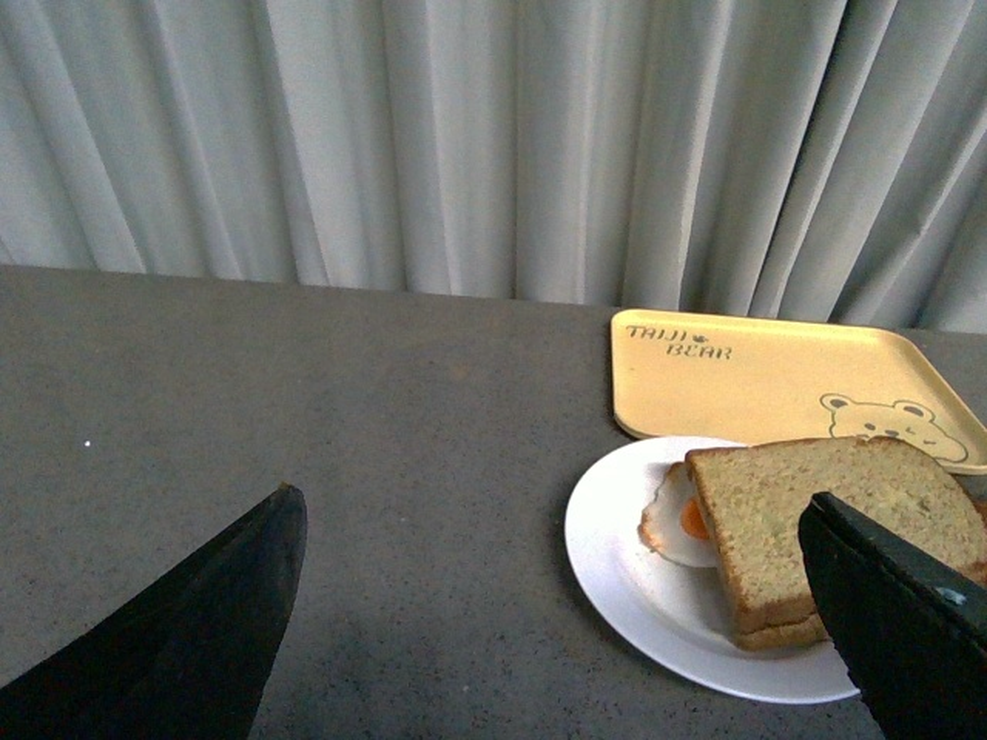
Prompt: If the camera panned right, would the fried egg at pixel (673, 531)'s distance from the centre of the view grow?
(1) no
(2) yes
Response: 1

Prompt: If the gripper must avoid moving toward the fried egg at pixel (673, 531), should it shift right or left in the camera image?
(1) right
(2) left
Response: 2

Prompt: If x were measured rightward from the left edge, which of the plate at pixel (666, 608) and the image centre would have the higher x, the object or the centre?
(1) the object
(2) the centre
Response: 1

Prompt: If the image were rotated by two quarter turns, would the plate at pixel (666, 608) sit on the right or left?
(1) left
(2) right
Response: 1

